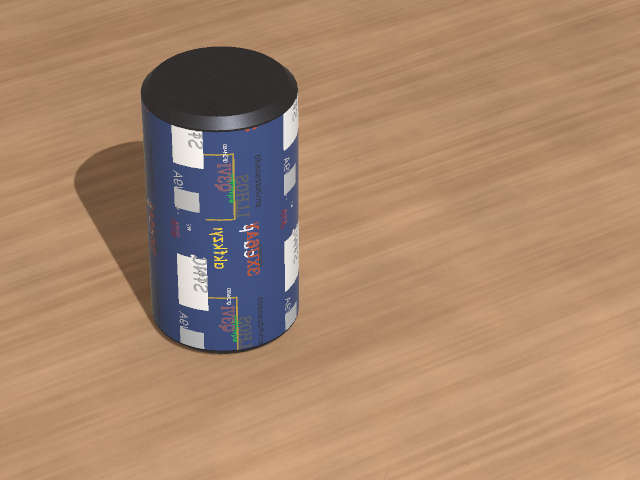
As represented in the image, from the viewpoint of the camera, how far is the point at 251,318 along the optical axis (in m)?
0.97

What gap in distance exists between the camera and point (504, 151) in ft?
3.67

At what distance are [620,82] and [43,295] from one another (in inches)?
13.48

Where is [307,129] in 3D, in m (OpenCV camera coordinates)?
(-0.006, -0.056, 1.135)

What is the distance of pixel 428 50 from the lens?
120.2cm

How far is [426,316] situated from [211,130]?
15.3 cm

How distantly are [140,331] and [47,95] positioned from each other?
21.3cm

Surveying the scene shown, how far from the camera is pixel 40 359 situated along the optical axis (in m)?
0.98

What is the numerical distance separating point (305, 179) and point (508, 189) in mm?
100

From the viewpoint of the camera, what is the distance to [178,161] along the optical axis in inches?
36.39

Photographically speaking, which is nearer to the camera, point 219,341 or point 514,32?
point 219,341

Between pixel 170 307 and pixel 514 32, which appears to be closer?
pixel 170 307

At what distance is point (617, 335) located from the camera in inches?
39.09

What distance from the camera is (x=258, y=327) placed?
973mm

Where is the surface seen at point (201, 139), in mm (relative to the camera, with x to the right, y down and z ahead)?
(-49, -41, 914)

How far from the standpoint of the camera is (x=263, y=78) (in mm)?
937

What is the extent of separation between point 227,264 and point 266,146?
0.190 feet

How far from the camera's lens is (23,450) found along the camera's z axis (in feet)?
3.04

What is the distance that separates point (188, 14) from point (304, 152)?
156 mm

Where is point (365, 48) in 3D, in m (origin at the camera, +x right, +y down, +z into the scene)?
(0.025, -0.103, 1.204)

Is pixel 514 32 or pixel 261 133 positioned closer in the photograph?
pixel 261 133
